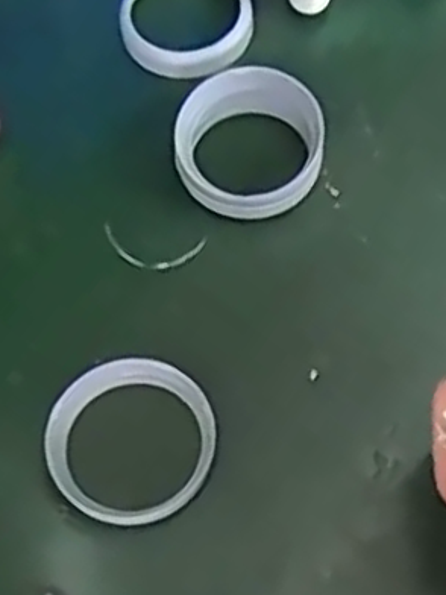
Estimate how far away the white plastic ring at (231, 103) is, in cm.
38.8
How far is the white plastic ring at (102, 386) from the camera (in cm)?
33.9
